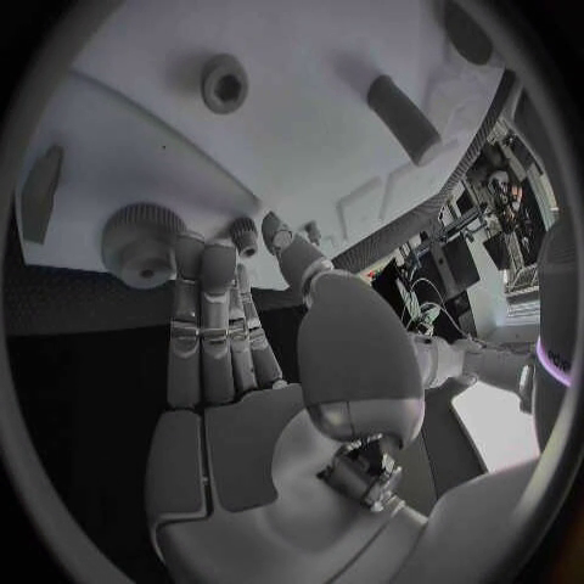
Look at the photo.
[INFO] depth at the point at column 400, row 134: 48 mm
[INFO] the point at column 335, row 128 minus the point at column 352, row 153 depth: -22 mm
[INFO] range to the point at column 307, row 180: 101 mm
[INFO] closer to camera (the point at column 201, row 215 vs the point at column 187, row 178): the point at column 187, row 178
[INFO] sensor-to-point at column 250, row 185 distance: 81 mm
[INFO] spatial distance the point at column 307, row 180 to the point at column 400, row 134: 64 mm
